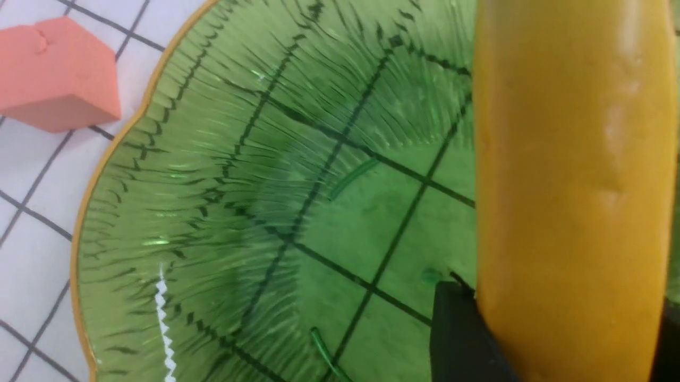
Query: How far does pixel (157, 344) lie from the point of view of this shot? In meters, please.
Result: About 0.193 meters
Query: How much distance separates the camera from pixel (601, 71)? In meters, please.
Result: About 0.064 meters
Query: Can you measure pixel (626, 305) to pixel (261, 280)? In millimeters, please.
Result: About 164 millimeters
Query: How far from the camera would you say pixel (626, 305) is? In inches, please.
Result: About 2.8 inches
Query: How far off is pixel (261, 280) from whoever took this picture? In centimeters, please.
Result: About 21.4 centimeters
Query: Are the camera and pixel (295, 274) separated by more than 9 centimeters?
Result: Yes
